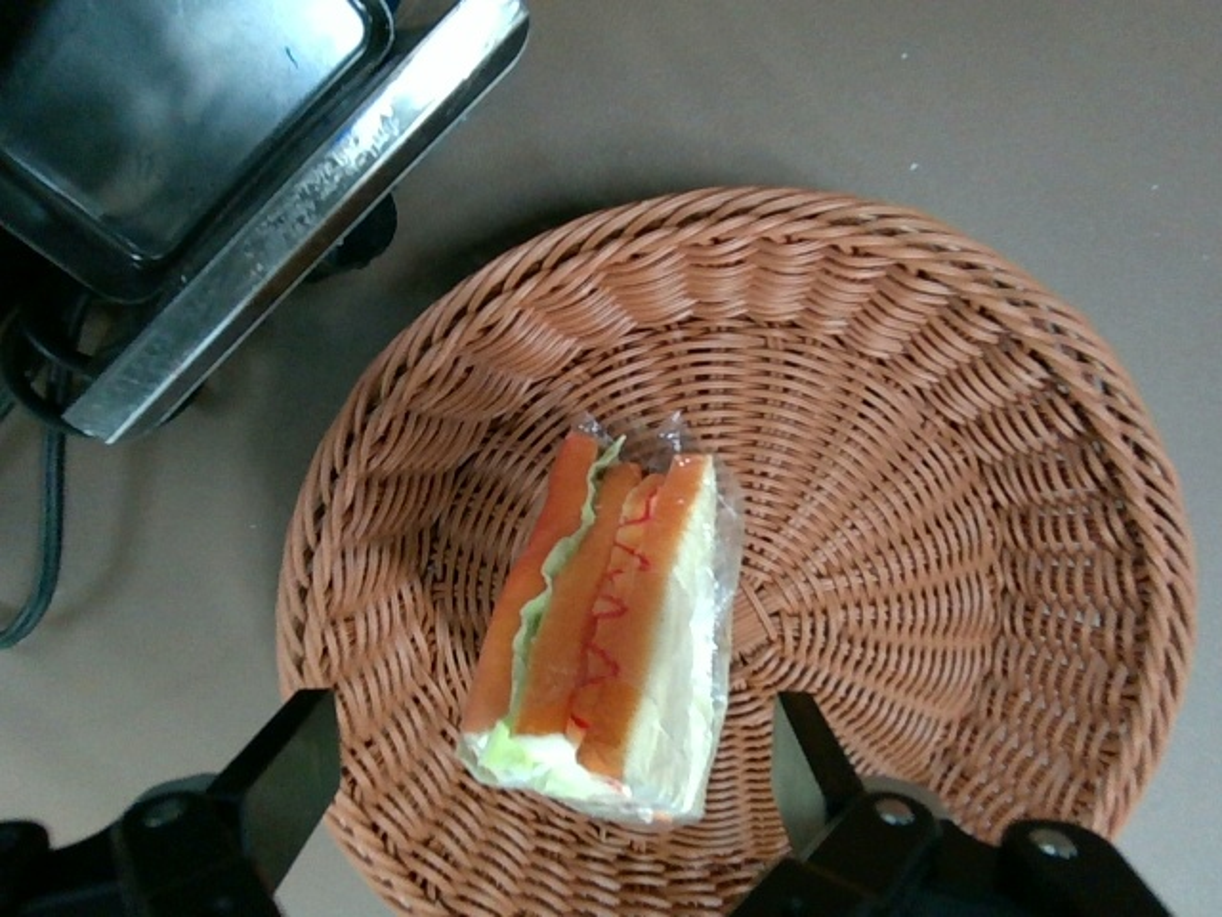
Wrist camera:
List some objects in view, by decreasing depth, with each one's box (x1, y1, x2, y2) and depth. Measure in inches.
1. brown wicker basket: [279, 189, 1195, 917]; 10.7 in
2. black electric grill: [0, 0, 527, 441]; 8.2 in
3. wrapped hot dog sandwich: [458, 432, 741, 823]; 6.6 in

